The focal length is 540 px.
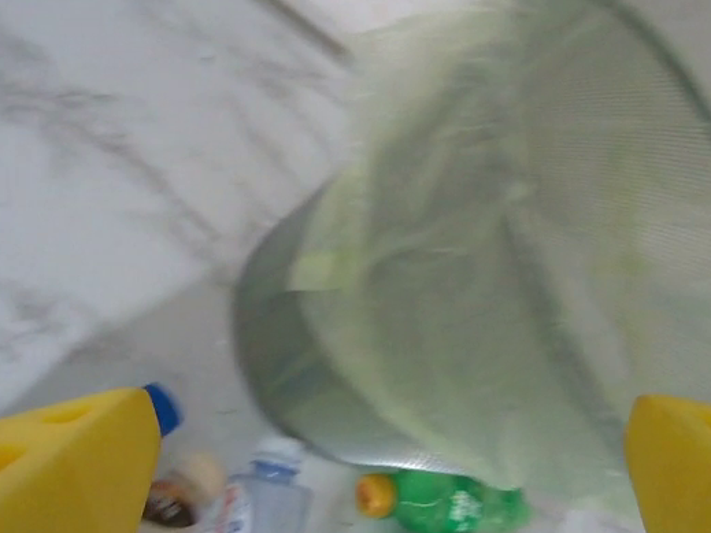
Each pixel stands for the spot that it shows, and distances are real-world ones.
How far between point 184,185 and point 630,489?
1.162 feet

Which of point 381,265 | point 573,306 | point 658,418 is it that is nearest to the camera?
point 658,418

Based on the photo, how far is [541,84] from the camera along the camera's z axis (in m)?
0.32

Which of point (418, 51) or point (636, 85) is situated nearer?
point (418, 51)

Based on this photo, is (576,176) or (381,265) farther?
(576,176)

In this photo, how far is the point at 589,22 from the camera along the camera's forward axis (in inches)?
11.12

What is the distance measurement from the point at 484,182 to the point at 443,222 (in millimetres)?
19

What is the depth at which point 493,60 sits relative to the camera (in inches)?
7.03

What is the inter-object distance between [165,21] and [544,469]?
17.15 inches

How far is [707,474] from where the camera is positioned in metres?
0.07

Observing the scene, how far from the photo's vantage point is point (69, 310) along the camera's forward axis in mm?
347

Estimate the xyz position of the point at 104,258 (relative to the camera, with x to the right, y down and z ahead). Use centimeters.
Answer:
(-16.8, -0.6, 36.8)

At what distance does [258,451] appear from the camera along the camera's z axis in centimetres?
39.0

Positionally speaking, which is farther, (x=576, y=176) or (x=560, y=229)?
(x=560, y=229)

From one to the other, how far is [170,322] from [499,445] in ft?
0.83

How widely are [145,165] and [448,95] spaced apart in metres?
0.29

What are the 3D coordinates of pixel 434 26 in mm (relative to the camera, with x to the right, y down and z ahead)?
(28, -86, 187)

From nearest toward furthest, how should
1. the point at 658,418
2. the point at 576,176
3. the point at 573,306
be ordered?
the point at 658,418, the point at 576,176, the point at 573,306

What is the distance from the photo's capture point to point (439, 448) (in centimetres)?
23.9

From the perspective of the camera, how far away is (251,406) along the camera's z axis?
397mm

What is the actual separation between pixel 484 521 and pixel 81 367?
1.035 feet

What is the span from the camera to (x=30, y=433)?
77 mm

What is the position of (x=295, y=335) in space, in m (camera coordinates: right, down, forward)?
(-0.035, 0.040, 0.316)
